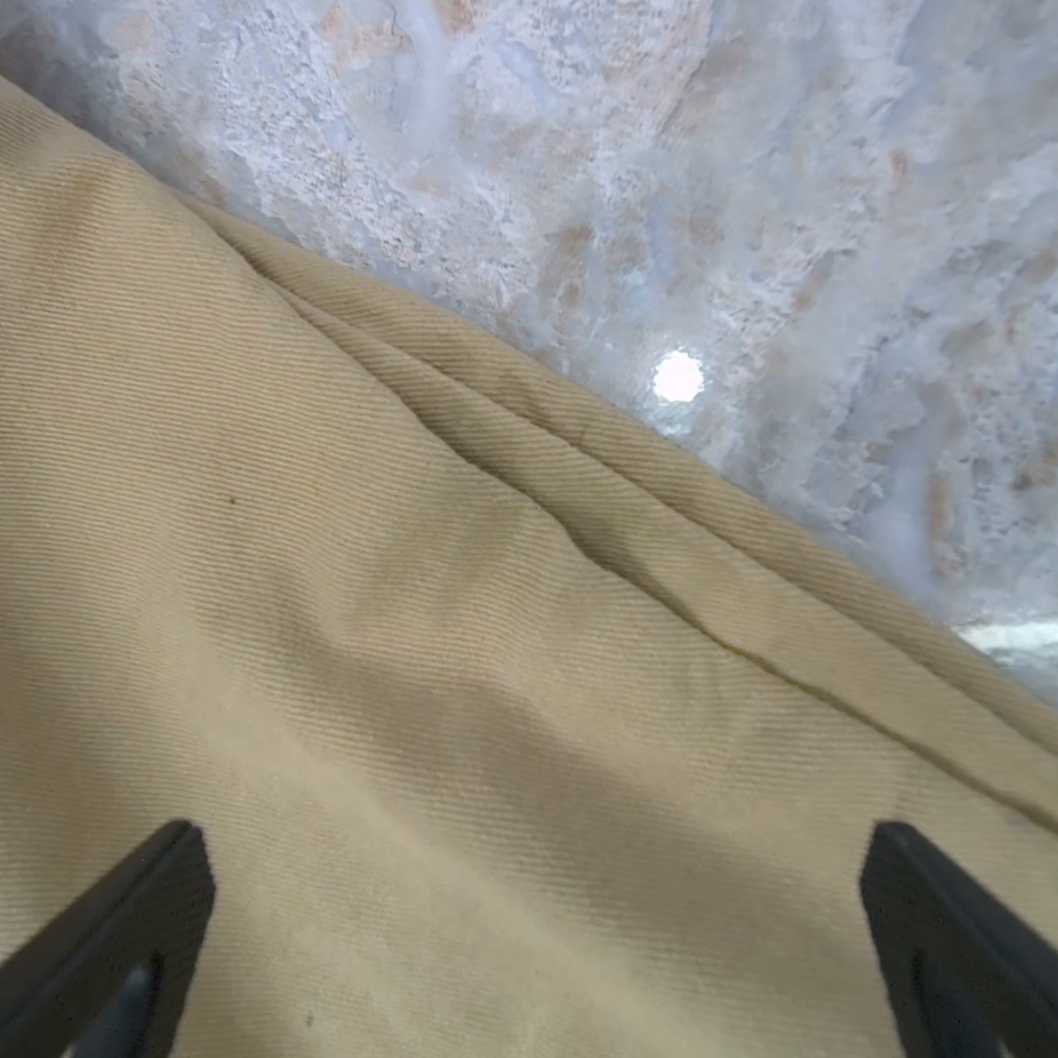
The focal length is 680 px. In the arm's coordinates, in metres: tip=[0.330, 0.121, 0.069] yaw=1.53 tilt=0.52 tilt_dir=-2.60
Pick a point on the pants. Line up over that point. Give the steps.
Pants: pixel (247, 596)
Where the gripper would land: (628, 720)
Error right in the picture ≈ -0.087 m
Error up in the picture ≈ 0.019 m
Picture right, in the arm's axes = (cos(yaw), sin(yaw)) = (cos(1.53), sin(1.53)) = (0.041, 0.999)
Picture up, in the arm's axes = (-sin(yaw), cos(yaw)) = (-0.999, 0.041)
Move = error right × picture right + error up × picture up = -0.087 × (0.041, 0.999) + 0.019 × (-0.999, 0.041) = (-0.023, -0.086) m
Goal = tip + move = (0.330, 0.121) + (-0.023, -0.086) = (0.307, 0.035) m
Length of the move = √((-0.023)² + (-0.086)²) = 0.089 m
Lined up to begin with (within 0.02 m)? 0.089 ≥ 0.02, so no
